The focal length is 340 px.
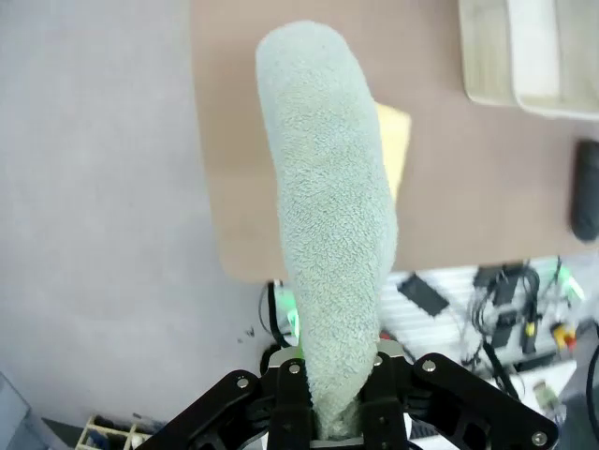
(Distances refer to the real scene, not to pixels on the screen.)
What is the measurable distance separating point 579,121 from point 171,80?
4.555 feet

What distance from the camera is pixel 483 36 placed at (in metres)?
0.363

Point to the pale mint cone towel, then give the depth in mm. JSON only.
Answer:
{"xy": [328, 234], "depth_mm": 124}

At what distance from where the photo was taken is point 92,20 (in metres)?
1.099

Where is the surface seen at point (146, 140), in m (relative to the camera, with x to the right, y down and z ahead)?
(-0.667, -0.392, 1.357)

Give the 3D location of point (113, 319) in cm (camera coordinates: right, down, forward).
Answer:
(-112.6, 54.7, 181.4)

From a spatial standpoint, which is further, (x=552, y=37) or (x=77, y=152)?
(x=77, y=152)

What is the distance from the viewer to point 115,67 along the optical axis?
3.957 ft

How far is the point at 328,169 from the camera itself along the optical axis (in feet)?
0.463

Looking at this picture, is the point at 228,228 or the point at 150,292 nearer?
the point at 228,228

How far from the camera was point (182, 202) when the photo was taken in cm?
149.0

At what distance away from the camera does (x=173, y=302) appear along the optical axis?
1749mm

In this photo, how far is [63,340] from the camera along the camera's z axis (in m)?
1.940

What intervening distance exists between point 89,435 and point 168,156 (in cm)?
277.6

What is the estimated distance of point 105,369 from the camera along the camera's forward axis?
81.10 inches

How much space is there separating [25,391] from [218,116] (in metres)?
3.707

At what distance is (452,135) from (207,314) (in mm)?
1622

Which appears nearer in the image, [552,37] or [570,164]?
[552,37]
